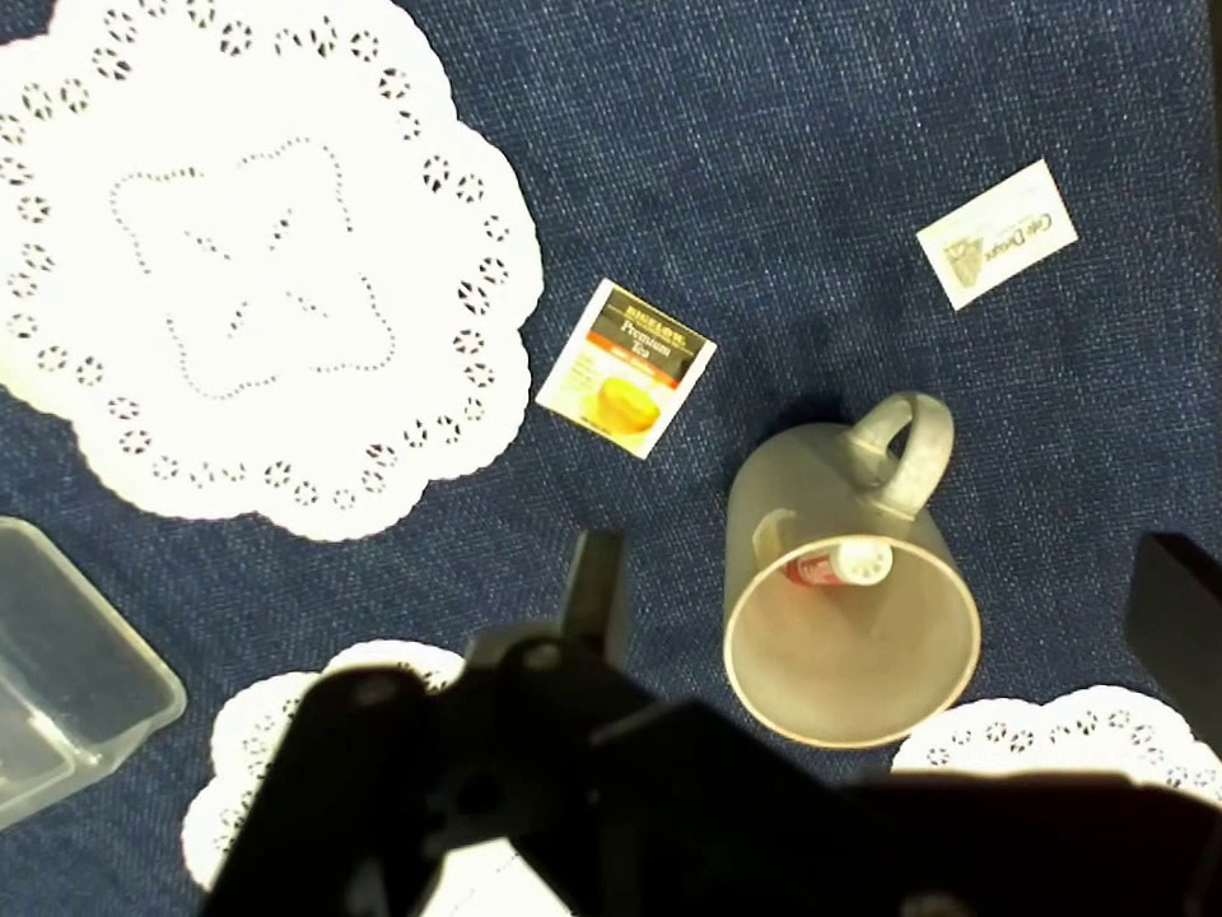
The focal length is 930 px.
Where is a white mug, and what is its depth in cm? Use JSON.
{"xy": [788, 489], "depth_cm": 36.0}
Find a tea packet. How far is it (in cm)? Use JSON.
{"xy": [625, 371], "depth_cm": 41.1}
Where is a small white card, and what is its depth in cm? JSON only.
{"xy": [998, 234], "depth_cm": 38.8}
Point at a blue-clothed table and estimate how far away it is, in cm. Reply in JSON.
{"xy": [1087, 408], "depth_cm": 42.3}
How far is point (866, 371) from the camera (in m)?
0.414
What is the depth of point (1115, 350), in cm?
41.2
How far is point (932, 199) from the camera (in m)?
0.385
